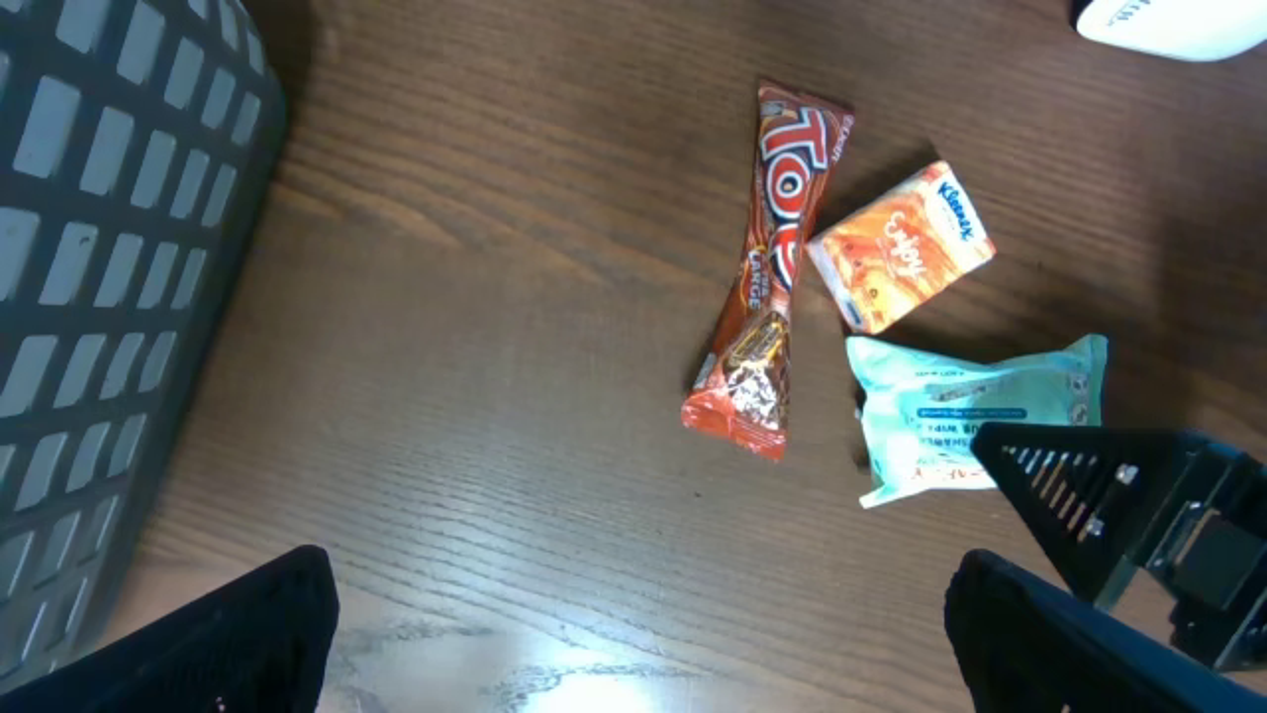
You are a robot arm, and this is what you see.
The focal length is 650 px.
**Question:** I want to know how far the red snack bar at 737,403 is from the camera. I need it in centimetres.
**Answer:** 30.0 cm.

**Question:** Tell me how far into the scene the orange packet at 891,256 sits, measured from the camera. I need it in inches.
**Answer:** 11.7 in.

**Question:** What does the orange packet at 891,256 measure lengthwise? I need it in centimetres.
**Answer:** 7.5 cm.

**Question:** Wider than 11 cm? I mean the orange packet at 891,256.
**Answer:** No.

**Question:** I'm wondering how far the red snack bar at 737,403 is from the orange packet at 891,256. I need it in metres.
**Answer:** 0.099 m.

